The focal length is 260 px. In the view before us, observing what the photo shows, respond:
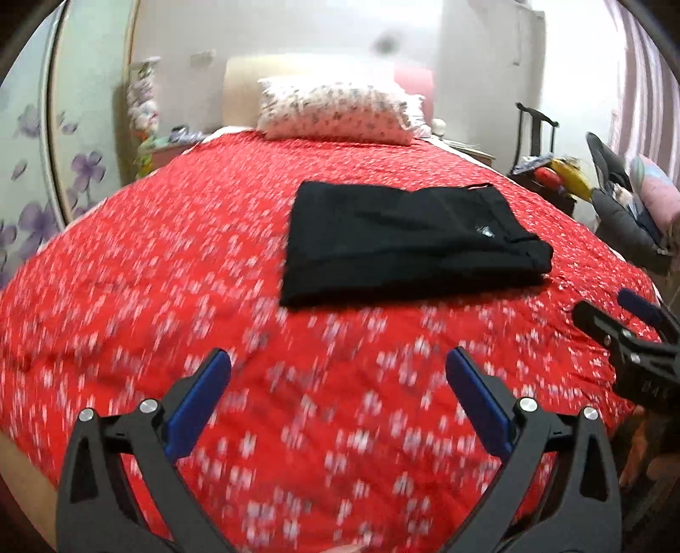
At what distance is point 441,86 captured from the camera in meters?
1.511

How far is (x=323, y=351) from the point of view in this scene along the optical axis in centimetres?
16.7

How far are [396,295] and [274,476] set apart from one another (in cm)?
15.6

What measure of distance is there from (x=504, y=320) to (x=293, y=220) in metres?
0.232

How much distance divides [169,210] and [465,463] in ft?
1.759

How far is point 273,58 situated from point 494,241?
1887 mm

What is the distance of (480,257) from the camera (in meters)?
0.223

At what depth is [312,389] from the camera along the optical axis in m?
0.147

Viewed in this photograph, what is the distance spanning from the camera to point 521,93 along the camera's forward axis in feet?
4.953

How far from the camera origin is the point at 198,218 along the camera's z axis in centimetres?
37.3

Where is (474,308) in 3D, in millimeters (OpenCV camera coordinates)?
(117, 26, 204)

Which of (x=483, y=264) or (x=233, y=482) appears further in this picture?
(x=483, y=264)

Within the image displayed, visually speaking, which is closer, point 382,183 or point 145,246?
point 145,246

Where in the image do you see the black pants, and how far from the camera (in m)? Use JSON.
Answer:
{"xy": [409, 238], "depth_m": 0.239}

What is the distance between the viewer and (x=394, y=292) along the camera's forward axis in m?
0.203

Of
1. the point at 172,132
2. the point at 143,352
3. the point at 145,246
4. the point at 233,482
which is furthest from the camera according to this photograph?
the point at 172,132

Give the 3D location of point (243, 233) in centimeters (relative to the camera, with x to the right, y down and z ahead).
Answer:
(-12.8, -6.0, 33.0)

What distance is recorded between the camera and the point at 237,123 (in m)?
1.460

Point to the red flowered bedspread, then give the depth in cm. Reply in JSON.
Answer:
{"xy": [171, 263], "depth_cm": 26.0}
